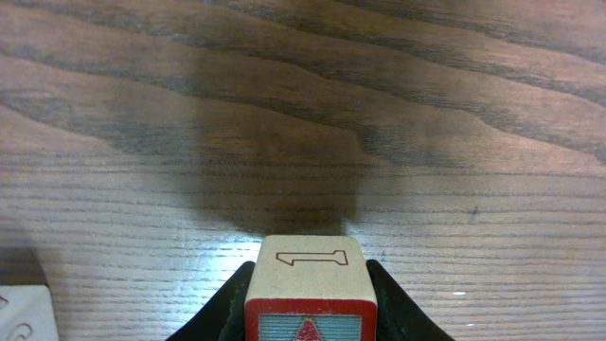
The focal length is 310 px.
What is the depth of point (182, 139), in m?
0.097
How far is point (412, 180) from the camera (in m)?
0.108
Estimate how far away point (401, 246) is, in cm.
11.5
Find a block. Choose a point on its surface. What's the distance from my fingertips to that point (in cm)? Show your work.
Where the fingertips would meet: pixel (301, 279), depth ≈ 9.5 cm
Block: pixel (310, 303), depth ≈ 6.6 cm
Forward = object depth - fingertip depth = 6.6 - 9.5 = -2.9 cm
Right of the fingertips ≈ 0.2 cm
Down from the fingertips ≈ -0.5 cm
Total distance = √(forward² + right² + down²) = √((-2.9)² + 0.2² + (-0.5)²) = 2.9 cm
